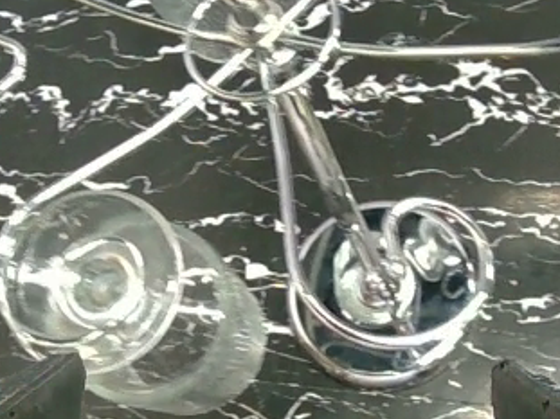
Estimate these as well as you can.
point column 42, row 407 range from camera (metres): 0.121
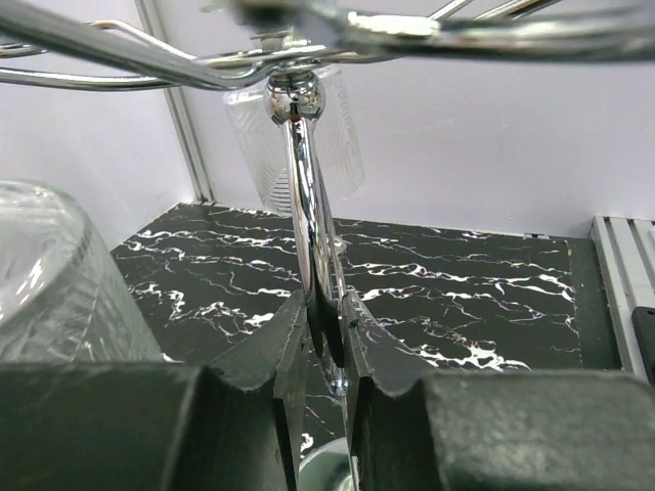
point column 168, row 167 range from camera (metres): 0.789
